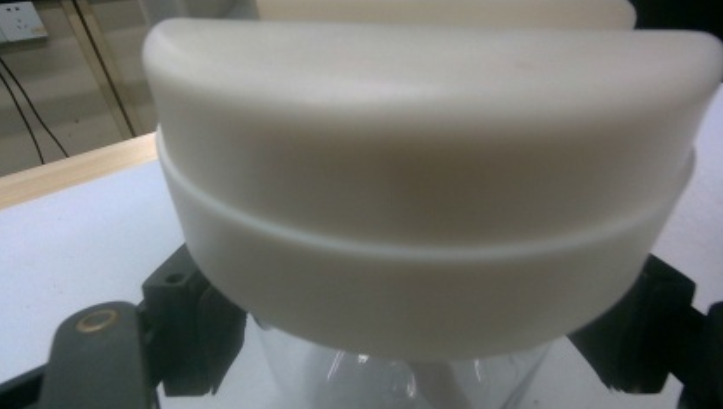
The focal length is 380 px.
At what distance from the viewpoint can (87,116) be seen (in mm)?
1140

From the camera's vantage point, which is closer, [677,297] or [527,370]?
[677,297]

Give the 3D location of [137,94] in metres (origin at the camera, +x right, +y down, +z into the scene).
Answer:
(-0.731, -0.360, 1.224)

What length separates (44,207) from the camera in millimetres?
222

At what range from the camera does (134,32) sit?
3.765 ft

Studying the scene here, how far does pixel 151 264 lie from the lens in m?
0.181

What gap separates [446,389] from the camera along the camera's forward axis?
0.418 feet

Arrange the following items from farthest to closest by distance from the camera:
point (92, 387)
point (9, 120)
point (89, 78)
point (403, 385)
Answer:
point (89, 78), point (9, 120), point (403, 385), point (92, 387)

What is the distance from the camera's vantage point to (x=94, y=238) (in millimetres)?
198

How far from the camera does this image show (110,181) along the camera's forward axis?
0.243 metres

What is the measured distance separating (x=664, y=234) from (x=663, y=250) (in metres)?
0.013

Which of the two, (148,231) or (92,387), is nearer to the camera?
(92,387)

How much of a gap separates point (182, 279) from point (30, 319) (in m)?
0.143

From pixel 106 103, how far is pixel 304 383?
1.346 m

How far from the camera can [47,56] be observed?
1.017 metres

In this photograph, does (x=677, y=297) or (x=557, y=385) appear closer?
(x=677, y=297)

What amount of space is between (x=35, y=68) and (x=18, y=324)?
1.202m

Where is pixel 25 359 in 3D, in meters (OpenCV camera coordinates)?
(-0.128, 0.059, 0.142)

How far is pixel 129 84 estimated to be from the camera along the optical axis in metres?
1.192

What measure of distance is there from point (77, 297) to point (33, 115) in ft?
3.948

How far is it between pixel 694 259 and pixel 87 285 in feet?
0.915

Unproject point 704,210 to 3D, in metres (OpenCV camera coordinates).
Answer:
(0.182, 0.003, 0.199)

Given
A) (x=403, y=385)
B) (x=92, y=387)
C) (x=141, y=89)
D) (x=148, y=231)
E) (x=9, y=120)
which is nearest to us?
(x=92, y=387)
